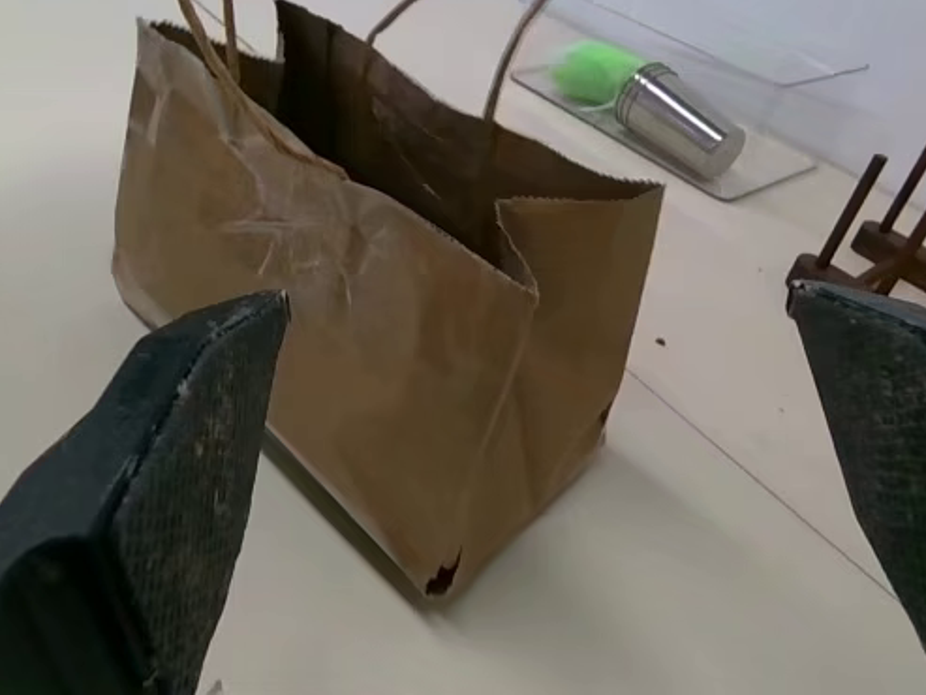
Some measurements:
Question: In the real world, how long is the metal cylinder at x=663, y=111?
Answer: About 101 mm

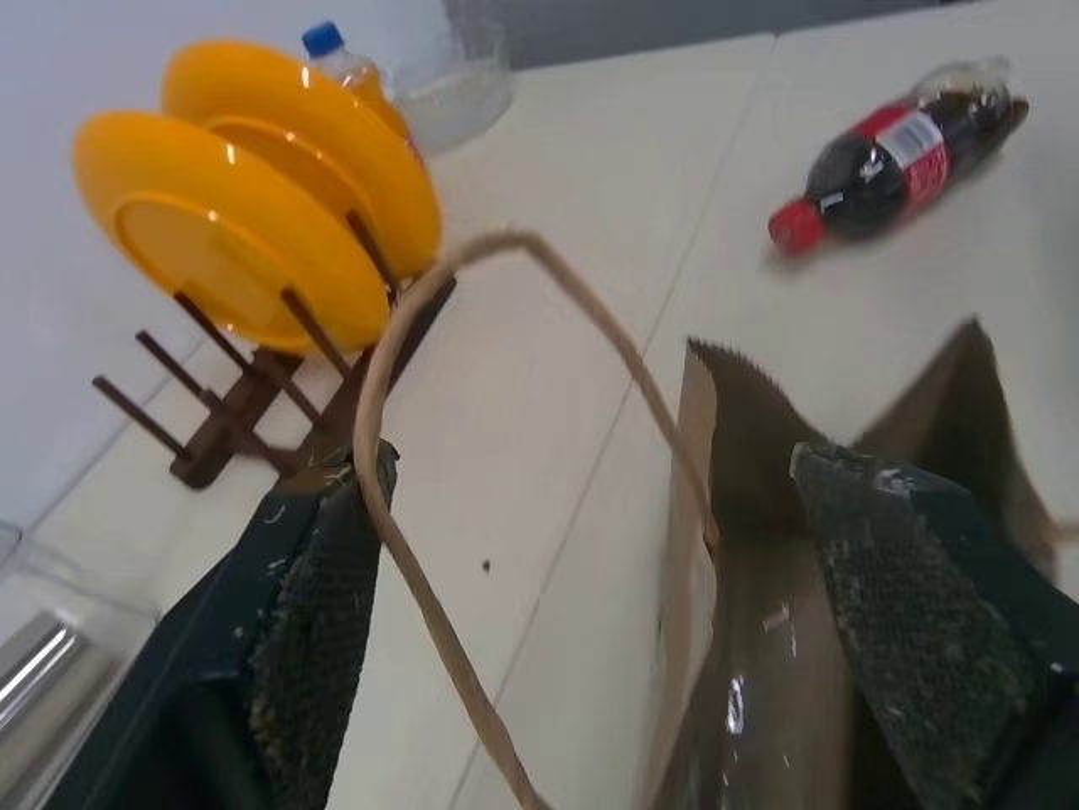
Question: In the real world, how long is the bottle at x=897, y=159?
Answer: About 157 mm

